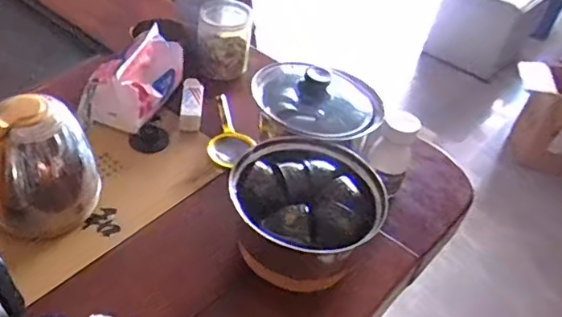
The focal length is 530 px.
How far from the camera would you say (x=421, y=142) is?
0.812 m

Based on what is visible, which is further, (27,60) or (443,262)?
(443,262)

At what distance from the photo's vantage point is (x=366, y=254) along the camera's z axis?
660 mm

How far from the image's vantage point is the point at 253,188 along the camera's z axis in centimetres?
58.4

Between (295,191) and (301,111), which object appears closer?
(295,191)

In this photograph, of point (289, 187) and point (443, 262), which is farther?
point (443, 262)

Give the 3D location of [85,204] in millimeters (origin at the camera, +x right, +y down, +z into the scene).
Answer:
(-233, 55, 615)

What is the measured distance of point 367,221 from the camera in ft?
1.855

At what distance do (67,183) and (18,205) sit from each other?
5.8 centimetres

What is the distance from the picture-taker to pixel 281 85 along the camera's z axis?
0.711 meters

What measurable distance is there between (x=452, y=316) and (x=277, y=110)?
3.260 feet

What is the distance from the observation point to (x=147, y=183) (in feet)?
2.293

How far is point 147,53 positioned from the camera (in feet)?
2.416

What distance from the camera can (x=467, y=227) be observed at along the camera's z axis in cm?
189.1

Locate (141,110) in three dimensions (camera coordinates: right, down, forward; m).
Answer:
(-0.191, -0.066, 0.715)

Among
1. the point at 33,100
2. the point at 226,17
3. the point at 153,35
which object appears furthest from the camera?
the point at 226,17

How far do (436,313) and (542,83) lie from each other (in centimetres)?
92.5

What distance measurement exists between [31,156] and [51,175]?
3.4 centimetres

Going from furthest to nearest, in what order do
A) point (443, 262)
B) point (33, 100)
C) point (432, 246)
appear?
1. point (443, 262)
2. point (432, 246)
3. point (33, 100)

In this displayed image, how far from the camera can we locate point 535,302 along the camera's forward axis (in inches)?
61.45

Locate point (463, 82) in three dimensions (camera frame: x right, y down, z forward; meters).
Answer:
(0.815, -0.348, 2.562)

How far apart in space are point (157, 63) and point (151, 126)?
0.300ft

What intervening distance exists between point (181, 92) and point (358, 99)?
0.261 m
